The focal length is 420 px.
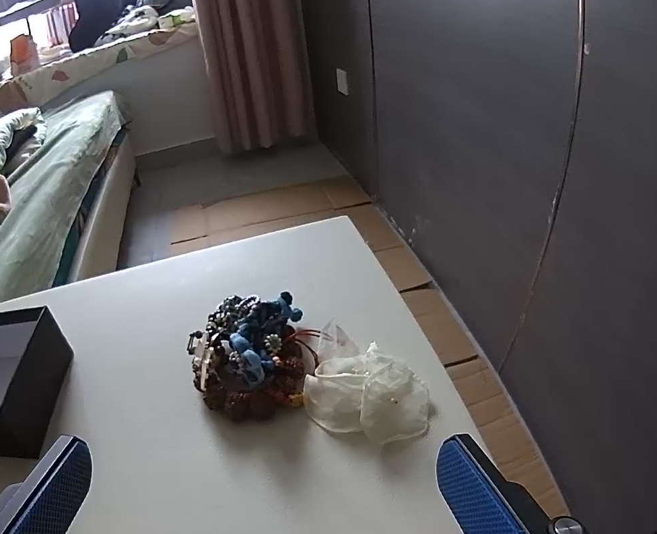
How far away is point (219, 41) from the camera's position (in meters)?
1.40

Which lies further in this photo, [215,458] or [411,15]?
[411,15]

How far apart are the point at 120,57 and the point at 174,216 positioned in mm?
771

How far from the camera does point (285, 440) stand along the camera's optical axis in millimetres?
250

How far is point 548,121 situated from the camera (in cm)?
53.5

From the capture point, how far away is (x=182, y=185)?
160.0cm

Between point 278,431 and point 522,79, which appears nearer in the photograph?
point 278,431

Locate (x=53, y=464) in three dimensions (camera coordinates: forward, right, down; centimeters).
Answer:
(7.2, -6.3, 4.5)

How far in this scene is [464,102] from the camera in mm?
740

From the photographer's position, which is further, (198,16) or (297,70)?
(297,70)

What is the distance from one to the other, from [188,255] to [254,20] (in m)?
1.37

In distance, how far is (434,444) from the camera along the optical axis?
239 mm

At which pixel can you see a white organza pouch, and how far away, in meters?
(367, 392), 0.258 meters

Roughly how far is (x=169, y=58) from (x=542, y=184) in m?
1.53

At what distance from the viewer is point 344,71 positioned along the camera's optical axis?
1317 mm

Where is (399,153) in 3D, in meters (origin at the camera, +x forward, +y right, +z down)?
(1.100, 0.199, -0.310)

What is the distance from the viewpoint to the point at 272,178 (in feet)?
5.17

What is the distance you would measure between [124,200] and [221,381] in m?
1.19
